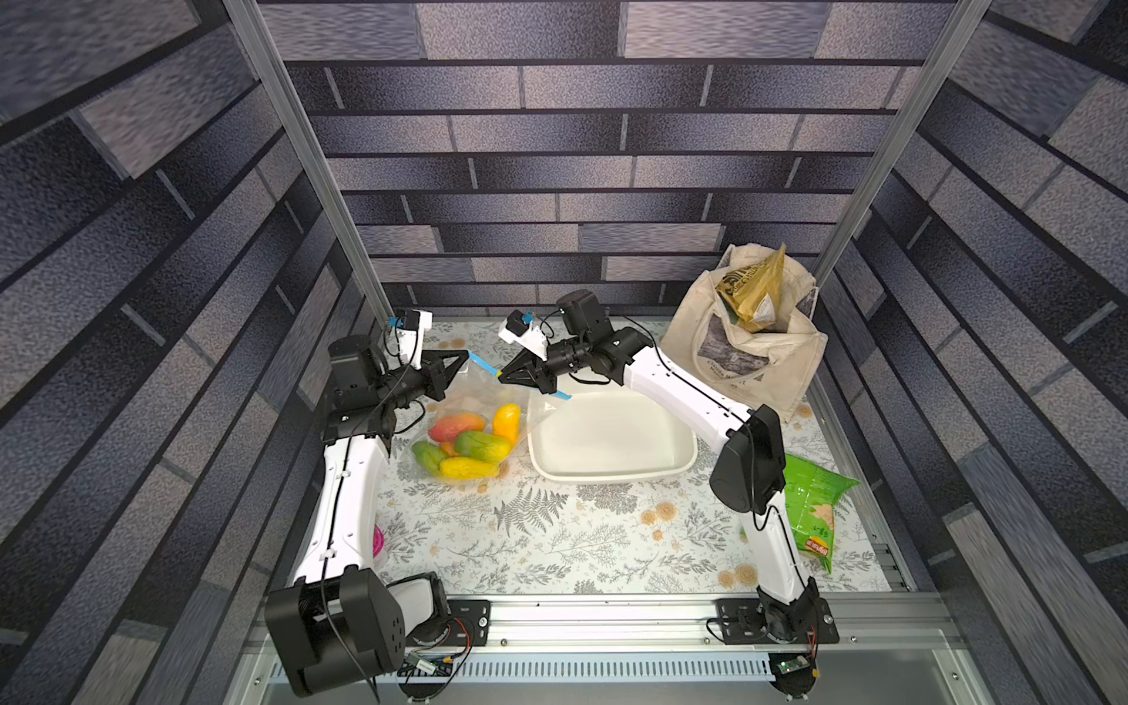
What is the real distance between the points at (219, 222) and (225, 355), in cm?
20.8
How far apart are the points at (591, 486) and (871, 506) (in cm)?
62.2
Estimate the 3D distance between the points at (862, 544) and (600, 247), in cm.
86.4
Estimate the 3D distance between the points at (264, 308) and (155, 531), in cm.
38.1
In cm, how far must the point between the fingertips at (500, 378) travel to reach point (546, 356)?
10.8
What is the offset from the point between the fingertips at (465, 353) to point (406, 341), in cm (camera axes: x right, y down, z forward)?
-7.1, -1.9, -9.2
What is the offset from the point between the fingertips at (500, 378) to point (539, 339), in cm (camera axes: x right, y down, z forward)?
7.7, -6.9, -6.3
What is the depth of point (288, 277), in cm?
84.1
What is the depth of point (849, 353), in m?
1.035
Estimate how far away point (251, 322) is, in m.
0.738
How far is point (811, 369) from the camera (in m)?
0.930
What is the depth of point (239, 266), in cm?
71.2
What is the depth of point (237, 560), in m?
0.714
